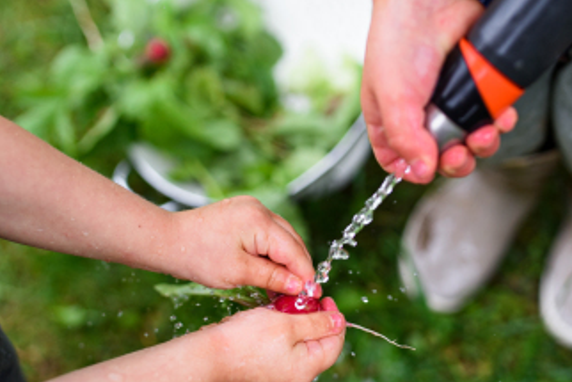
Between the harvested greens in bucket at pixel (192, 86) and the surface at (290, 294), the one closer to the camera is the surface at (290, 294).
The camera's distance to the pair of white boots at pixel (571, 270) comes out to 29.8 inches.
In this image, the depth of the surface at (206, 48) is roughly 29.7 inches.
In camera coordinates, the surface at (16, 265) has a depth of 33.6 inches.
